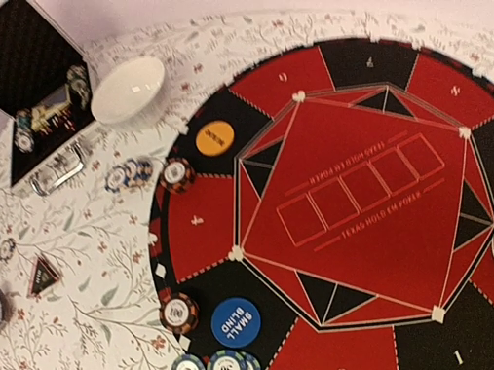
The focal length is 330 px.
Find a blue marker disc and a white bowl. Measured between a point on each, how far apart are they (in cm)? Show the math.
Blue marker disc: at (236, 320), depth ≈ 30.8 cm
White bowl: at (130, 96), depth ≈ 43.9 cm
Difference across the image ≈ 31.5 cm
Depth difference = 43.9 - 30.8 = 13.1 cm
Distance = √(difference across the image² + depth difference²) = √(31.5² + 13.1²) = 34.1 cm
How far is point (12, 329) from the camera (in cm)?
41.5
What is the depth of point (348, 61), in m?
0.373
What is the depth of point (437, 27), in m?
0.347
